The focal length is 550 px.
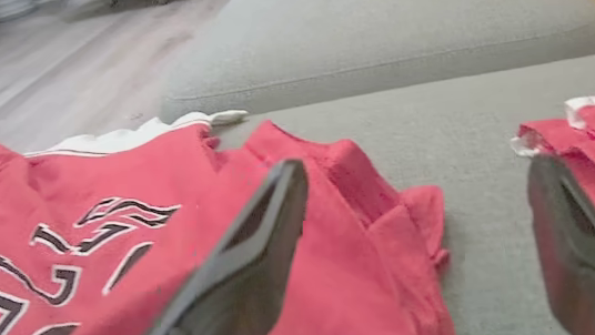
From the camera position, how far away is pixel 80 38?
98.37 inches

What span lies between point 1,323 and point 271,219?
0.732 feet

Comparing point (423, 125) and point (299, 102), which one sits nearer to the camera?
point (423, 125)

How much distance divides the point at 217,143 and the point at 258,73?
28.5 cm

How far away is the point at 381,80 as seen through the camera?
616 mm

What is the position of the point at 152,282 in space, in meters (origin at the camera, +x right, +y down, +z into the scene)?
(-0.051, 0.042, 0.217)

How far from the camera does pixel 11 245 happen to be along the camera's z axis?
33.3cm

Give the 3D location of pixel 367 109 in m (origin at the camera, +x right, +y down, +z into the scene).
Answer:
(0.052, -0.043, 0.403)

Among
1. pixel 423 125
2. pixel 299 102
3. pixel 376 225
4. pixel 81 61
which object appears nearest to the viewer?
pixel 376 225

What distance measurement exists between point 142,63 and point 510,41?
160.5 centimetres

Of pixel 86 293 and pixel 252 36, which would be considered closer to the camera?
pixel 86 293

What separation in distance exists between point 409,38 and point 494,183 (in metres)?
0.363

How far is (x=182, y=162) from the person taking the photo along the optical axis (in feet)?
1.142

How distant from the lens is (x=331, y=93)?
2.066ft

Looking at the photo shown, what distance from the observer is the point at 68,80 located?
2018mm

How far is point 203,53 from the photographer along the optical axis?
717 millimetres

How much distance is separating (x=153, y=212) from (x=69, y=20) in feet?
9.339

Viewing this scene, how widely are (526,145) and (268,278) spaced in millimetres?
244

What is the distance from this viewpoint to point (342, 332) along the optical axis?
192mm

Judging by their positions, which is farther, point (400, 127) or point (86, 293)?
point (400, 127)

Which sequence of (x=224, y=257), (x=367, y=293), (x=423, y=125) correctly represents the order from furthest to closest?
(x=423, y=125)
(x=367, y=293)
(x=224, y=257)

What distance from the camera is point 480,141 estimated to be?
31.8cm

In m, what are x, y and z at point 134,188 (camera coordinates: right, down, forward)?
(-0.096, 0.012, 0.359)
